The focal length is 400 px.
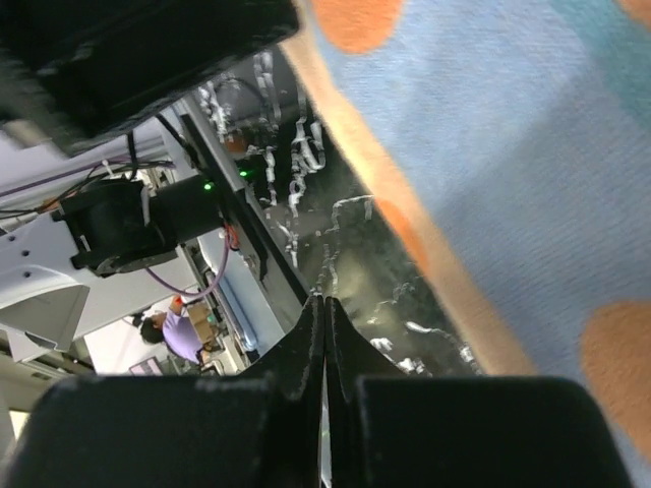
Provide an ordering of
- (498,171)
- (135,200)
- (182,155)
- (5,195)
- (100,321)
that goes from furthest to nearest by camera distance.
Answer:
1. (100,321)
2. (5,195)
3. (182,155)
4. (135,200)
5. (498,171)

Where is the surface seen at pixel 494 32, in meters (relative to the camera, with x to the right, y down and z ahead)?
(0.037, -0.048, 0.088)

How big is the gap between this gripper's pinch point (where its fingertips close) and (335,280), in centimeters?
11.0

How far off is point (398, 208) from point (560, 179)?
6.5 cm

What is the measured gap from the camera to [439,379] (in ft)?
0.110

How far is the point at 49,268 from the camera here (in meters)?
0.341

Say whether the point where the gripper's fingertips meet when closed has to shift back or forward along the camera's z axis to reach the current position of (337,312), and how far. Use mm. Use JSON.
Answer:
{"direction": "back", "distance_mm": 28}

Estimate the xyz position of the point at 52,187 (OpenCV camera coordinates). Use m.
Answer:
(-0.454, -0.100, 0.646)

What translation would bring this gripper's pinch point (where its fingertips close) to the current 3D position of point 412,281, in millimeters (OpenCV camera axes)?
(38, -5, 25)

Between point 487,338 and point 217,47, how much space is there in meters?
0.131

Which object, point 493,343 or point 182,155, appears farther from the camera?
point 182,155

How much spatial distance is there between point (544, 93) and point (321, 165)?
13.0 centimetres

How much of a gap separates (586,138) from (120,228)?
373 mm

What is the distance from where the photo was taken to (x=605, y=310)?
94 mm

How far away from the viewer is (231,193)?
398 mm

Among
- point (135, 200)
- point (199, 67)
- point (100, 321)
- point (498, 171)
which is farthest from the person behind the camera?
point (100, 321)

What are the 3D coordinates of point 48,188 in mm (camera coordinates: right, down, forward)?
(-460, -98, 644)

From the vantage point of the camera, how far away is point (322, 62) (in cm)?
14.9

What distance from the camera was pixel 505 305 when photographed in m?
0.122

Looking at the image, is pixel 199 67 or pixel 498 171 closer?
pixel 498 171

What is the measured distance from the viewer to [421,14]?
3.97 inches

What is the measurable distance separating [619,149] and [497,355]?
0.080 meters

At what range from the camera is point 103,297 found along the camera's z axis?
2.109 m

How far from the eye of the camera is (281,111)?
220mm

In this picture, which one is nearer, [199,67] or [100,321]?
[199,67]

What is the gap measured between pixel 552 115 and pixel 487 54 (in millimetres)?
21

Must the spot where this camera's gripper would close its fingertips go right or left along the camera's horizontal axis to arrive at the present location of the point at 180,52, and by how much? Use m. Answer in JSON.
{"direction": "left", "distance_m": 0.044}
